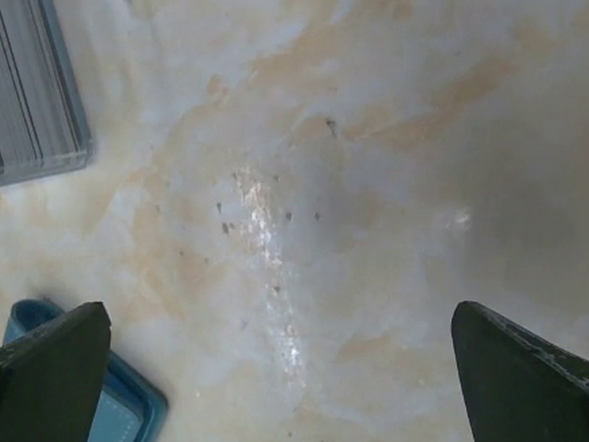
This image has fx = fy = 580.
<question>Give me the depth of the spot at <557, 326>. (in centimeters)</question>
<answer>~16cm</answer>
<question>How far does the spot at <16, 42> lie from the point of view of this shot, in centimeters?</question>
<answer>~19cm</answer>
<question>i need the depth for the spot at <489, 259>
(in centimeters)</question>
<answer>~16cm</answer>
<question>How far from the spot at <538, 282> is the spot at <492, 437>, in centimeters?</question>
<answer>~5cm</answer>
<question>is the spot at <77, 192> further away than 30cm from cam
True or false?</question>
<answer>false</answer>
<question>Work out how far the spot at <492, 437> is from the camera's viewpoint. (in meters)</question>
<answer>~0.12m</answer>
